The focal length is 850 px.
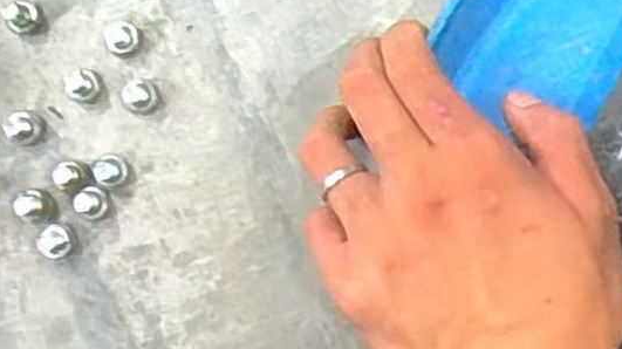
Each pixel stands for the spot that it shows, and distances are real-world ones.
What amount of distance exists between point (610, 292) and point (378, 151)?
0.089 meters

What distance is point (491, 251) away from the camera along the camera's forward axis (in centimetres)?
28.1

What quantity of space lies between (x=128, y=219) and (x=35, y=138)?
0.169 feet

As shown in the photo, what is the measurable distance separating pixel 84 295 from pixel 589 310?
0.198 metres

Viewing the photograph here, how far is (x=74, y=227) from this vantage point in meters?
0.350

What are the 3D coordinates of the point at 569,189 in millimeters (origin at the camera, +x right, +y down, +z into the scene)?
(86, 5, 288)

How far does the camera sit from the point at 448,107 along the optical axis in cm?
29.0

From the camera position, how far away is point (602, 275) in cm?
28.3

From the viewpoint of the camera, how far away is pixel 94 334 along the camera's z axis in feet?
1.157

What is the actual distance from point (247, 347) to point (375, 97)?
0.119 m

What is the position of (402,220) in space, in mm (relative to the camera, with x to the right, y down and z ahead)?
(31, 16, 290)

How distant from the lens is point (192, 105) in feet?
1.140

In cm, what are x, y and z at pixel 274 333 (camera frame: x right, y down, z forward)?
(-1.5, 6.4, 34.5)

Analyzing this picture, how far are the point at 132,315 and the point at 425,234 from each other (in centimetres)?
13.4

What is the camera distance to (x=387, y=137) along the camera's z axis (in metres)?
0.293

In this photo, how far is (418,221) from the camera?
288 mm

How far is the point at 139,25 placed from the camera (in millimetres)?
348

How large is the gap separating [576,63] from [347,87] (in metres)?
0.094

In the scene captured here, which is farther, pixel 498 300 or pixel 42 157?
pixel 42 157

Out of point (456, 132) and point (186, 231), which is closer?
point (456, 132)

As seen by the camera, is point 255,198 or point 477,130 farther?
point 255,198
